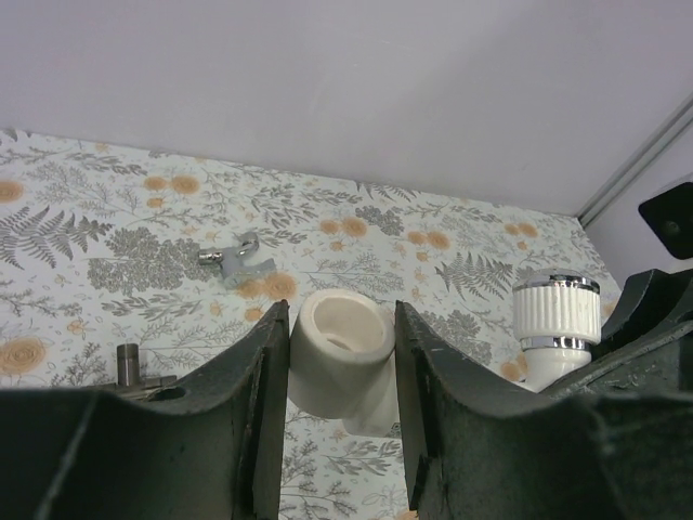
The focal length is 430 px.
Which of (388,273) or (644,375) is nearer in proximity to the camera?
(644,375)

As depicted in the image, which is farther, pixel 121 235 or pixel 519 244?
pixel 519 244

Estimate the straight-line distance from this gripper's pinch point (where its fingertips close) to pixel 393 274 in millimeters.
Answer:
485

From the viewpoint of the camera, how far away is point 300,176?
2.326ft

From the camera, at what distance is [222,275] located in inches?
20.58

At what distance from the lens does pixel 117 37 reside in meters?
0.52

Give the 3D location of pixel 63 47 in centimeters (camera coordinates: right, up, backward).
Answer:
(-36.1, 26.6, -52.2)

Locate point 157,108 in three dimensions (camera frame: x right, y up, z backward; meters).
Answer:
(-0.279, 0.218, -0.601)

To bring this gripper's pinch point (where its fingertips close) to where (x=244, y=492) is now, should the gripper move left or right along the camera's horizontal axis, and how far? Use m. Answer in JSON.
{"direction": "left", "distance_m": 0.018}

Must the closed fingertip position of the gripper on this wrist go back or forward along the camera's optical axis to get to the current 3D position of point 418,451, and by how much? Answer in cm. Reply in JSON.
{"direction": "back", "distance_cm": 6.0}

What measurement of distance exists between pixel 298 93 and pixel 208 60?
0.419 feet

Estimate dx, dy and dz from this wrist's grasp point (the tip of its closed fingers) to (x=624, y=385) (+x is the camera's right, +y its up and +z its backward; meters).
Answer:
(0.114, -0.032, -0.024)

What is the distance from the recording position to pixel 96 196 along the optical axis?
563 millimetres

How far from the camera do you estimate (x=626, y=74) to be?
0.66 metres

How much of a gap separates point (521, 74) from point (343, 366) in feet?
2.14

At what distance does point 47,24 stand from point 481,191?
705mm

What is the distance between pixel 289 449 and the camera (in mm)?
434

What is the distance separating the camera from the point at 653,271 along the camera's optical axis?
0.23m

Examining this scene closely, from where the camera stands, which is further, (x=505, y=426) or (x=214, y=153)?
(x=214, y=153)

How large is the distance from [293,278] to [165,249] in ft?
0.55

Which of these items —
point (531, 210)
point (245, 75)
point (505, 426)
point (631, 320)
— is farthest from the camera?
point (531, 210)

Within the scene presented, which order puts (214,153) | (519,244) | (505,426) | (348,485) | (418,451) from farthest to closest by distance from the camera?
(519,244) → (214,153) → (348,485) → (418,451) → (505,426)

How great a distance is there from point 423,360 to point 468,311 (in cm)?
55.7

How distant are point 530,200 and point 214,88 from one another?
621 millimetres

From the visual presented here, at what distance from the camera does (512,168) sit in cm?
78.5

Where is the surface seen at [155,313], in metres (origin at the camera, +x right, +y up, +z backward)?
(-0.226, -0.060, -0.483)

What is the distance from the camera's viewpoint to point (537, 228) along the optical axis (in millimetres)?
821
